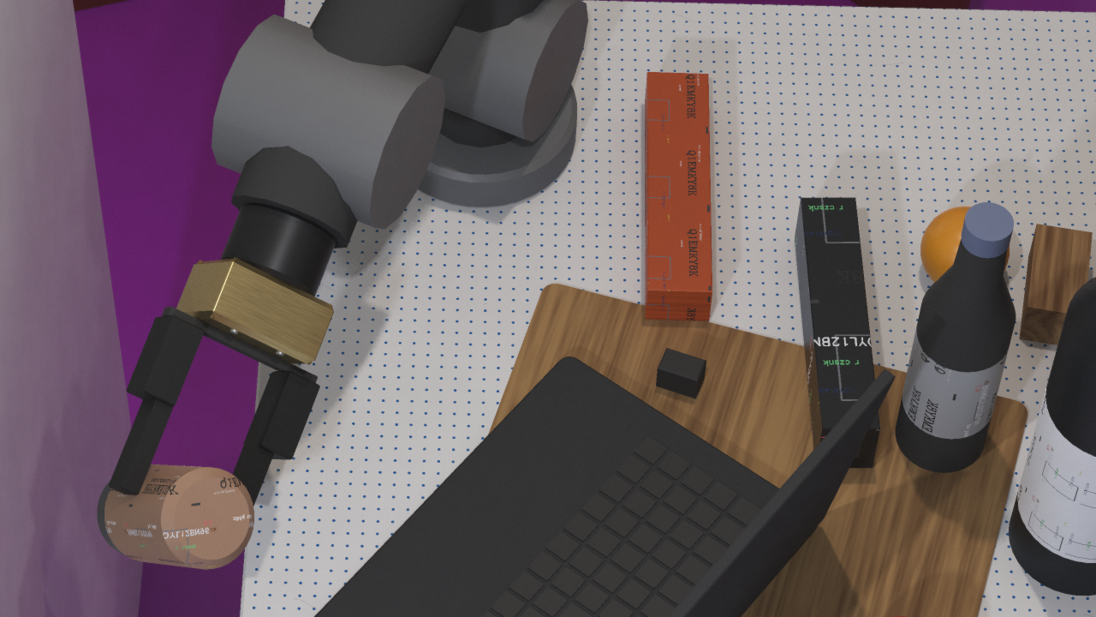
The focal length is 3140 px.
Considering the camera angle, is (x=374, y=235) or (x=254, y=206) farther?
(x=374, y=235)

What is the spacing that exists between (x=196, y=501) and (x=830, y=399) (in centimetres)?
43.5

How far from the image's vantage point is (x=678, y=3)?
7.603 feet

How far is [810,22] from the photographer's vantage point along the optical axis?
7.579 ft

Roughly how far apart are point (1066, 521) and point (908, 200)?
334 mm

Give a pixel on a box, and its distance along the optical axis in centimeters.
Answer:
[677, 197], 216.2 centimeters

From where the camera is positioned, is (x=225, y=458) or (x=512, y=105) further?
(x=225, y=458)

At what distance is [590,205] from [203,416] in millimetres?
903

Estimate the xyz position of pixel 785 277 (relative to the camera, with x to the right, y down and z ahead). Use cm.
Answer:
(16.4, -2.2, 217.0)

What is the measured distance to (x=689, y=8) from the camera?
2.315 m

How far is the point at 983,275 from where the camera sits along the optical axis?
1.925 metres

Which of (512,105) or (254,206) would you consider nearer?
(254,206)

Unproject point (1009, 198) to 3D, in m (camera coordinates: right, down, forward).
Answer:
(0.326, -0.078, 2.217)

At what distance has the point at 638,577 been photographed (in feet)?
6.577

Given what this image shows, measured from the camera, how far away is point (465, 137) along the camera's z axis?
7.151 ft

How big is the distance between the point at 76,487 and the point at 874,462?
674 millimetres

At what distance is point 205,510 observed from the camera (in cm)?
188.0

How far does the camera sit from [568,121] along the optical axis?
2.202 metres
